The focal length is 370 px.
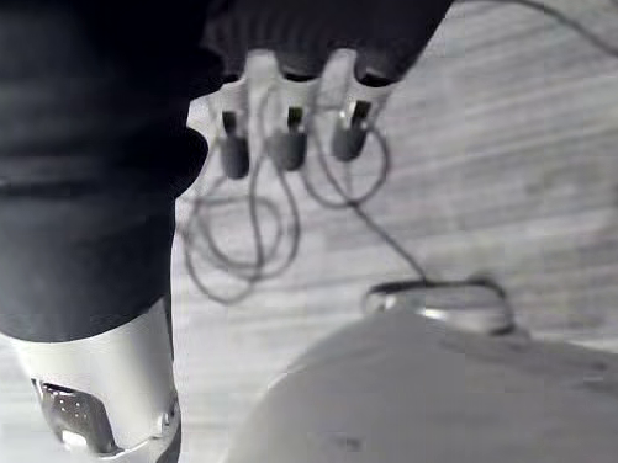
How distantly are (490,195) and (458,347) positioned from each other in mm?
459

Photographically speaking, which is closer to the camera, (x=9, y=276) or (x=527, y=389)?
(x=9, y=276)

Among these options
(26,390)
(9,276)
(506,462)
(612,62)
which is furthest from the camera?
(26,390)

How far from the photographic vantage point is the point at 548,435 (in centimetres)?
11.9

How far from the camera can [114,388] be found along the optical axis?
2.61 inches

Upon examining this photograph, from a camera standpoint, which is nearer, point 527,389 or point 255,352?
point 527,389

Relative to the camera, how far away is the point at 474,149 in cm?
57.4

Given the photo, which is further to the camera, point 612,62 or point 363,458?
point 612,62

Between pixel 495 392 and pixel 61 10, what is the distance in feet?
0.517

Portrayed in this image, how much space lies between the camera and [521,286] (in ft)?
1.796

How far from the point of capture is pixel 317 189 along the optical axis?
62.0 cm

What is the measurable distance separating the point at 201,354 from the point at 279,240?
0.246 metres

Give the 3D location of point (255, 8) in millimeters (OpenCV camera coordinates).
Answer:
(-9, -40, 66)

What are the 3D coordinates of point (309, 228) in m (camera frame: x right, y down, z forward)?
(0.000, -0.005, 0.616)

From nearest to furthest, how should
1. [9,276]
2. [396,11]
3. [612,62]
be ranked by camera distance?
1. [9,276]
2. [396,11]
3. [612,62]

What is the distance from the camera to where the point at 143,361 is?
6.9 cm

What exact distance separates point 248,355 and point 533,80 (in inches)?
24.52

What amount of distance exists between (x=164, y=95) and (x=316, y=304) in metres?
0.568

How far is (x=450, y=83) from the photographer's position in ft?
1.949

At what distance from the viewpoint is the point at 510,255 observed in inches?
21.71

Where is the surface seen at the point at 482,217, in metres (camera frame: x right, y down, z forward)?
(0.257, -0.021, 0.561)

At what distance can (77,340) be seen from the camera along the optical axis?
6.0 centimetres

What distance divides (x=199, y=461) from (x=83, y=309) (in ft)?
2.355
